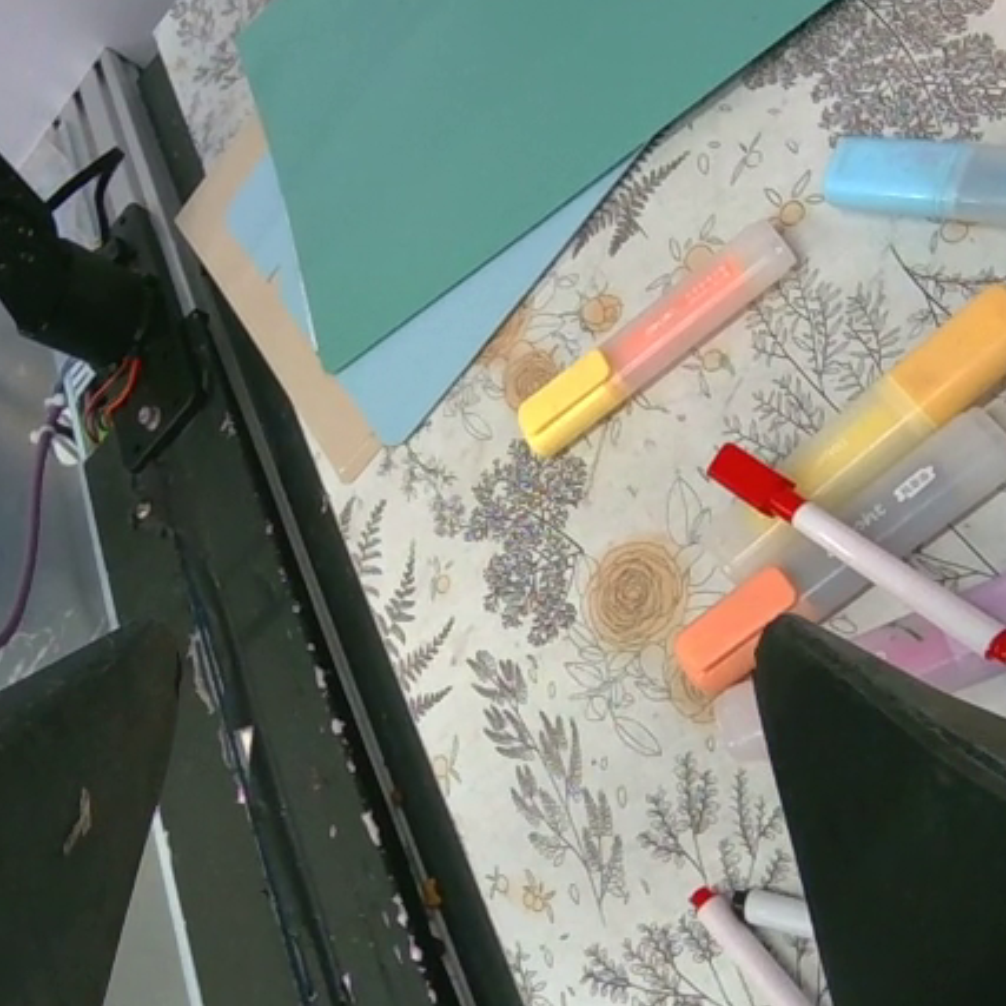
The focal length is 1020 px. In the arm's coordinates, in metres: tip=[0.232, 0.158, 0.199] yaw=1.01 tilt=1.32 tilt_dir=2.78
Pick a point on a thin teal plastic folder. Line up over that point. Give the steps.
Thin teal plastic folder: at (472, 64)
Going straight down, the gripper lands at: (898, 771)
Error right in the picture: about -0.138 m
Error up in the picture: about 0.338 m
Picture right, in the arm's axes = (cos(yaw), sin(yaw)) = (cos(1.01), sin(1.01)) = (0.532, 0.847)
Picture up, in the arm's axes = (-sin(yaw), cos(yaw)) = (-0.847, 0.532)
Move = error right * picture right + error up * picture up = -0.138 * (0.532, 0.847) + 0.338 * (-0.847, 0.532) = (-0.360, 0.063) m
Goal = tip + move = (0.232, 0.158) + (-0.360, 0.063) = (-0.128, 0.221) m
Distance to move = sqrt((-0.360)^2 + 0.063^2) = 0.365 m
Lined up before the move (within 0.02 m)? 0.365 >= 0.02, so no
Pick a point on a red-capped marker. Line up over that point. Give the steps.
Red-capped marker: at (757, 484)
Going straight down, the gripper lands at: (898, 771)
Error right in the picture: about -0.020 m
Error up in the picture: about 0.085 m
Picture right, in the arm's axes = (cos(yaw), sin(yaw)) = (cos(1.01), sin(1.01)) = (0.532, 0.847)
Picture up, in the arm's axes = (-sin(yaw), cos(yaw)) = (-0.847, 0.532)
Move = error right * picture right + error up * picture up = -0.020 * (0.532, 0.847) + 0.085 * (-0.847, 0.532) = (-0.083, 0.028) m
Goal = tip + move = (0.232, 0.158) + (-0.083, 0.028) = (0.149, 0.186) m
Distance to move = sqrt((-0.083)^2 + 0.028^2) = 0.088 m
Lined up before the move (within 0.02 m)? 0.088 >= 0.02, so no
